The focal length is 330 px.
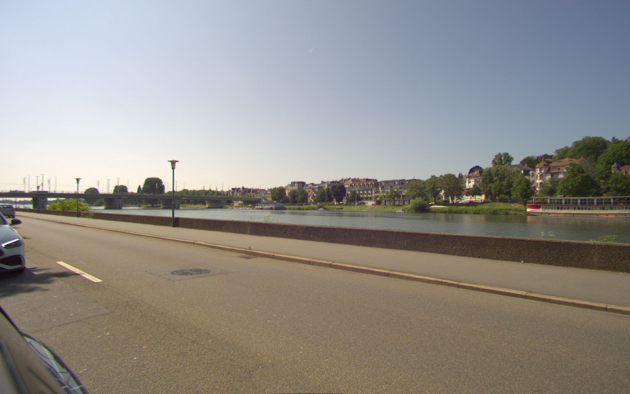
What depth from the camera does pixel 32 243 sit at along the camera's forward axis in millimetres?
12439

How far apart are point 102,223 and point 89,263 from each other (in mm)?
20287

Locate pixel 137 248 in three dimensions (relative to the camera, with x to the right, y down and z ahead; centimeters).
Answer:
(-595, 177, 1129)

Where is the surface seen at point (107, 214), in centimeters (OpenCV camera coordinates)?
(-1763, 159, 2844)

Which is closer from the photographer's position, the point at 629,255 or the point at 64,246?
the point at 629,255

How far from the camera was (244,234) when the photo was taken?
1518cm

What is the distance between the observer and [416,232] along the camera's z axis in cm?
985

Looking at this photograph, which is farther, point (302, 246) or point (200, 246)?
point (200, 246)

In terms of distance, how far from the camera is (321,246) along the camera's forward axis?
36.3 feet

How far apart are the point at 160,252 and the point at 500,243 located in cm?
993

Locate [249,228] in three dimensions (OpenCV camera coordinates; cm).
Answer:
(-276, 143, 1498)

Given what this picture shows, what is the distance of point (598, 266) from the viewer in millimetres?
7011

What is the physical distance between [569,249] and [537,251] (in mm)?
603

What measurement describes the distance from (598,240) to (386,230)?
5.37m

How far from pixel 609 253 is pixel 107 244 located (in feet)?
49.5

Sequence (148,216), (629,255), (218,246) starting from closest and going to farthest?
1. (629,255)
2. (218,246)
3. (148,216)

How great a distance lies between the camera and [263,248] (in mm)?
10967

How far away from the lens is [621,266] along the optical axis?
678cm

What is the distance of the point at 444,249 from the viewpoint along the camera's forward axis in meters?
9.13

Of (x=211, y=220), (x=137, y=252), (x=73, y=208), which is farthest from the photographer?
(x=73, y=208)

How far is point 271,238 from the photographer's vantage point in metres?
13.9

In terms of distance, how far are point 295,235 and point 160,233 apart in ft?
26.5

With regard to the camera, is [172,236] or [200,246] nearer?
[200,246]
